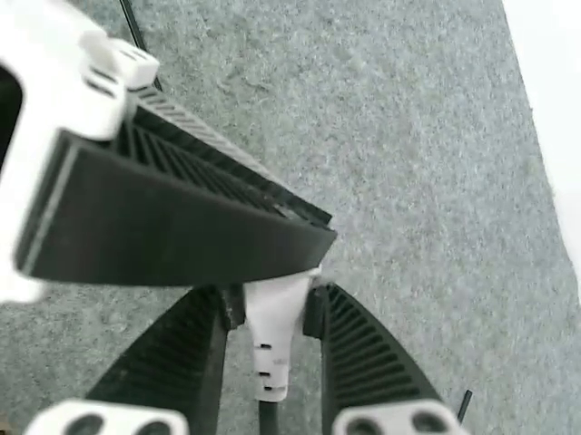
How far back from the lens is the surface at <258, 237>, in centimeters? I'd say 8.9 centimeters.
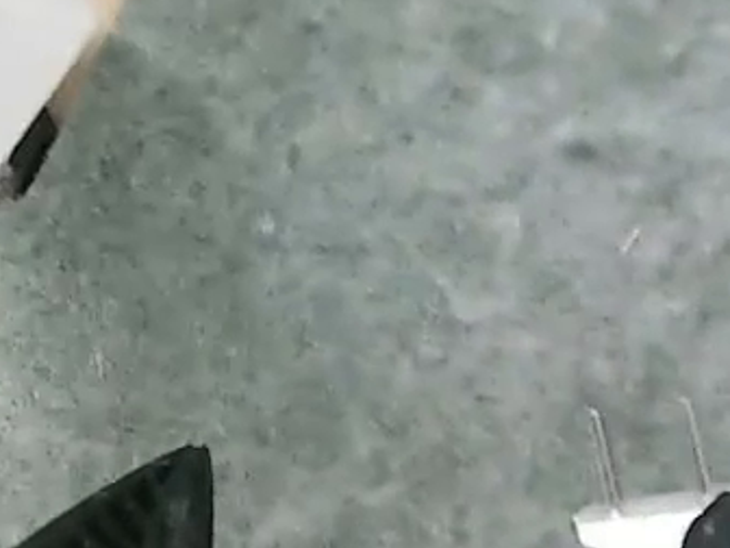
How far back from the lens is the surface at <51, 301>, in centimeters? I'd say 18.0 centimeters.
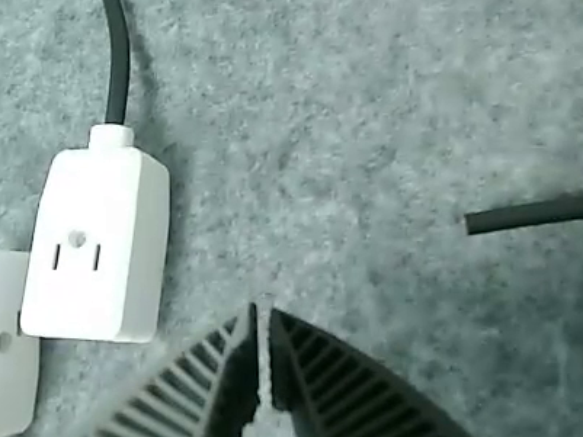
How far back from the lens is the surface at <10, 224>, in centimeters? I'd say 20.8 centimeters.
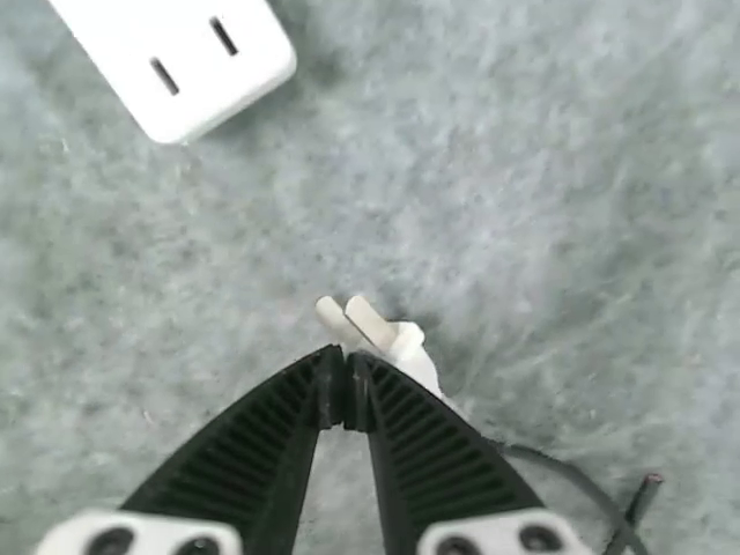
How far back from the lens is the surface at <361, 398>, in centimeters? I'd say 11.4 centimeters.
